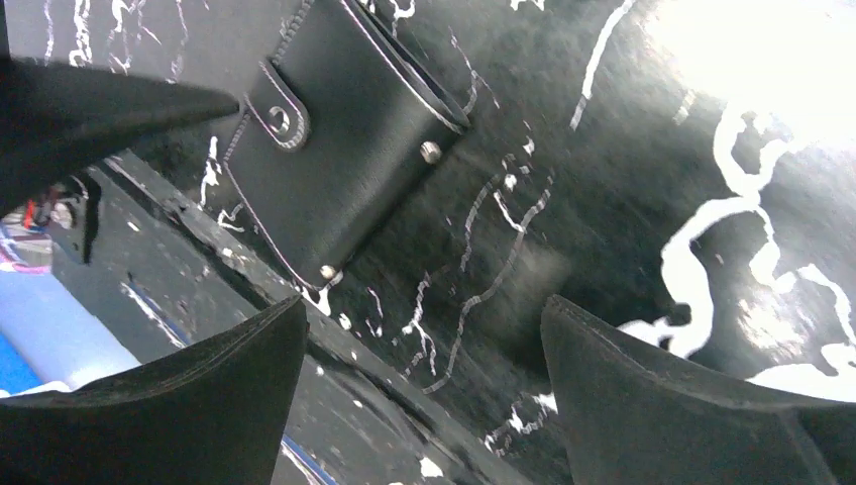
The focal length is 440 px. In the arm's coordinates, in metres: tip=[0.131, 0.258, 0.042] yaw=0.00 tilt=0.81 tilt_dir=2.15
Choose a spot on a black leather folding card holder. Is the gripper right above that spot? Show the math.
Black leather folding card holder: pixel (351, 121)
Going straight down, the gripper lands at: (461, 280)
Gap right in the image: about -0.037 m
Gap up in the image: about 0.061 m
Image right, in the arm's axes = (cos(yaw), sin(yaw)) = (cos(0.00), sin(0.00)) = (1.000, 0.000)
Image up, in the arm's axes = (-sin(yaw), cos(yaw)) = (0.000, 1.000)
Move = gap right * image right + gap up * image up = -0.037 * (1.000, 0.000) + 0.061 * (0.000, 1.000) = (-0.037, 0.061) m
New position = tip + move = (0.131, 0.258) + (-0.037, 0.061) = (0.094, 0.319) m
Distance to move = sqrt((-0.037)^2 + 0.061^2) = 0.071 m
Lined up (within 0.02 m)? 0.071 >= 0.02, so no
